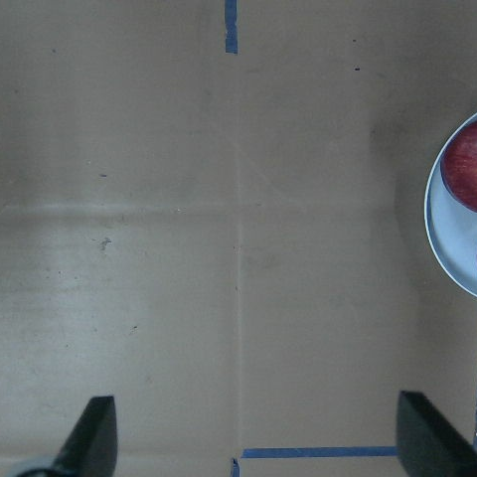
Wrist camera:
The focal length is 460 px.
As seen in the frame, on which horizontal side of the fingertips is the plate at pixel (454,228)?
Answer:
right
To widen the gap from the plate at pixel (454,228), which vertical direction should the gripper move in the picture?
Answer:
down
